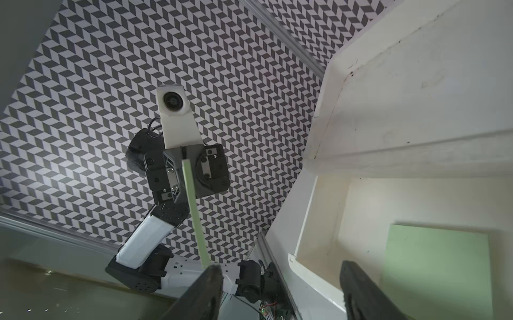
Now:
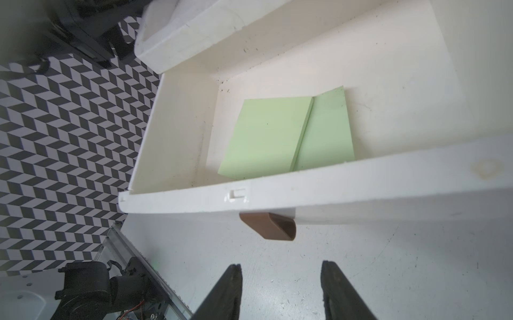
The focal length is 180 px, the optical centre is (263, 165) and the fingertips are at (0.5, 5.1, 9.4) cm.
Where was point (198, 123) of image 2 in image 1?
[335, 206]
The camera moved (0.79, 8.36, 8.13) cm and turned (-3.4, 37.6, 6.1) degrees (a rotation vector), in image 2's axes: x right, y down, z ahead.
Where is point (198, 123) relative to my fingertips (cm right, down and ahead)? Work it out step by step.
Match in image 1: (335, 206)
Lens distortion: small, but non-square pixels can throw off triangulation
Depth ≈ 19.5 cm
Right of the camera ≈ -7.2 cm
Down from the camera ≈ -4.3 cm
Offset = (right, down, depth) - fingertips = (-7.2, -4.3, 19.5) - (0.5, 5.1, 9.4) = (-7.7, -9.4, 10.1) cm
If I closed now, would that point be between the fingertips? no
